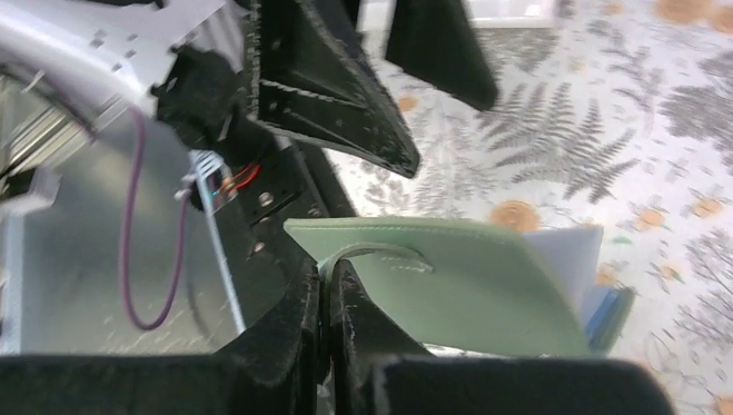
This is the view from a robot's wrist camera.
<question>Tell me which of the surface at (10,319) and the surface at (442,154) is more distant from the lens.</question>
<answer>The surface at (10,319)</answer>
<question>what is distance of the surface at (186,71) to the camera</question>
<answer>~44.7 centimetres</answer>
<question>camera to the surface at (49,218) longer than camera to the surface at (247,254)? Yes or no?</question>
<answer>Yes</answer>
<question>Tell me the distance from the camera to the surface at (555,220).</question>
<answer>~39.6 centimetres</answer>
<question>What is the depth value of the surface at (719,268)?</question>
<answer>~33.9 centimetres</answer>
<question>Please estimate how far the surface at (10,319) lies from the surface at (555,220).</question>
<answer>~72.1 centimetres</answer>
